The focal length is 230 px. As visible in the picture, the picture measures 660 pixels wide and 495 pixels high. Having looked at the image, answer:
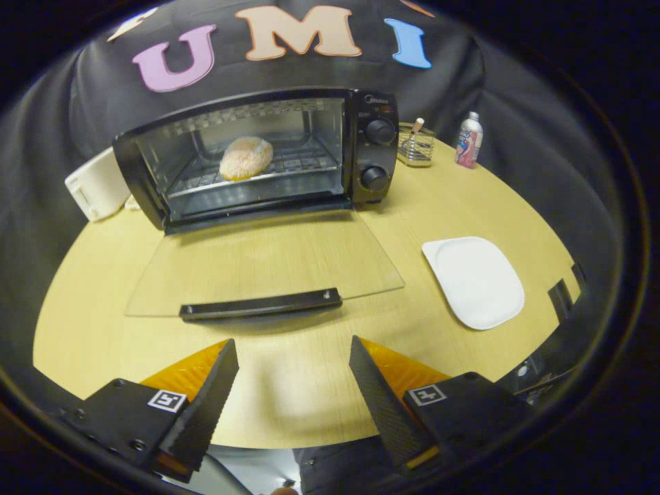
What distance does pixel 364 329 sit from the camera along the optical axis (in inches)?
7.89

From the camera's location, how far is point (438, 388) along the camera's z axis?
0.067 m

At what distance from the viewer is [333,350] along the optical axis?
18.4 centimetres

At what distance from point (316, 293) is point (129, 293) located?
10.44 inches

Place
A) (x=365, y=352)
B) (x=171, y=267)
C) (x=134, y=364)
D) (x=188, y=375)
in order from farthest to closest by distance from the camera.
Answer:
(x=171, y=267) > (x=134, y=364) > (x=365, y=352) > (x=188, y=375)

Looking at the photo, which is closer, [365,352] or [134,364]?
[365,352]

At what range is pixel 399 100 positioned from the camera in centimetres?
57.9

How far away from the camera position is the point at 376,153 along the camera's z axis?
25.6cm

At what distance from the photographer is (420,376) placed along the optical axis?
0.284ft

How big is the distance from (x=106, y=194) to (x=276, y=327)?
0.509 metres

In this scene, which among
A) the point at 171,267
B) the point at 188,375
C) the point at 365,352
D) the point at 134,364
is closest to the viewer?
the point at 188,375

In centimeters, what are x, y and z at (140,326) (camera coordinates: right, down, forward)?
(-22.0, 10.8, 18.0)

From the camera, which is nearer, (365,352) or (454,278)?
(365,352)

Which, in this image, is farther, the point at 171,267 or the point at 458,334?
the point at 171,267

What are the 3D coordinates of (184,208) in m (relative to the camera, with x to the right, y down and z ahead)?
(-0.205, -0.067, 0.270)

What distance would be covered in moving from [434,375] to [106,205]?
630 millimetres

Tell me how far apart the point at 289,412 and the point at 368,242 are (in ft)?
0.783

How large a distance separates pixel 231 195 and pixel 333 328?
0.776ft

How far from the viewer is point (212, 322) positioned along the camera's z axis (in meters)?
0.174

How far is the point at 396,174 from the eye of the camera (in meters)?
0.452

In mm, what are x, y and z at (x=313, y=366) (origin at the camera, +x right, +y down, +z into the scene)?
(-11, 120, 172)

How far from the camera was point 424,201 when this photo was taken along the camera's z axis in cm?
37.2

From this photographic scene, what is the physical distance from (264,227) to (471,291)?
0.956ft
